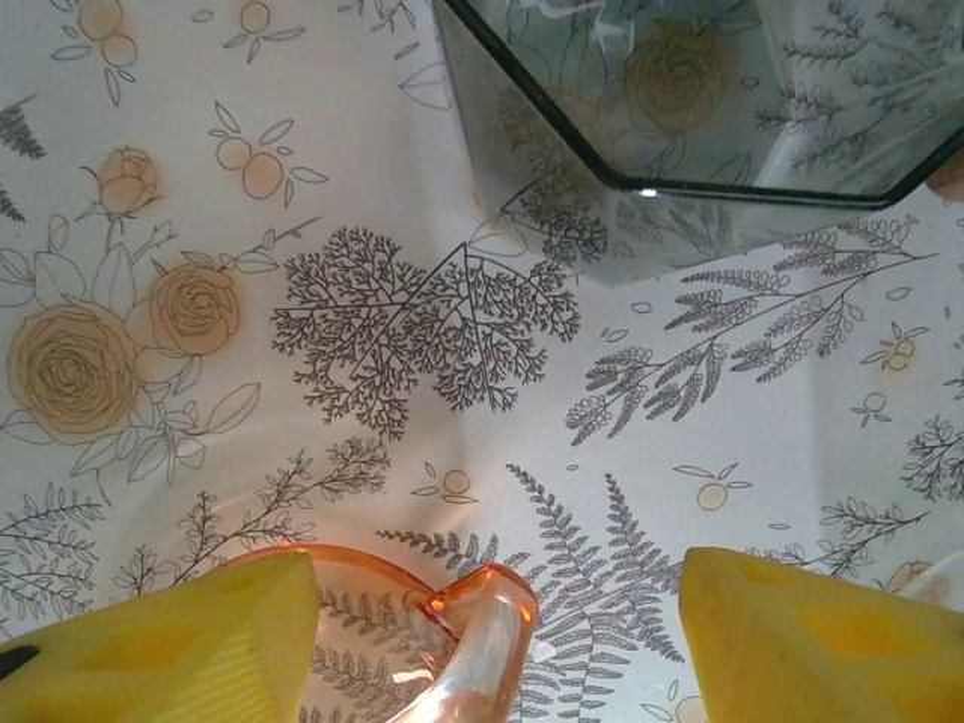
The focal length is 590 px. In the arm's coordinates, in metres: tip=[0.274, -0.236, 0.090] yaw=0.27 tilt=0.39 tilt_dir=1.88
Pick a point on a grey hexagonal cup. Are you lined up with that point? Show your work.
Grey hexagonal cup: at (693, 106)
Spot straight below the gripper: (500, 466)
Offset right in the image: about 0.053 m
Offset up in the image: about 0.099 m
Image right, in the arm's axes = (cos(yaw), sin(yaw)) = (cos(0.27), sin(0.27)) = (0.964, 0.267)
Image up, in the arm's axes = (-sin(yaw), cos(yaw)) = (-0.267, 0.964)
Move = offset right * image right + offset up * image up = 0.053 * (0.964, 0.267) + 0.099 * (-0.267, 0.964) = (0.025, 0.110) m
New position = tip + move = (0.274, -0.236) + (0.025, 0.110) = (0.299, -0.126) m
Distance to move = sqrt(0.025^2 + 0.110^2) = 0.113 m
Lined up (within 0.02 m)? 0.113 >= 0.02, so no
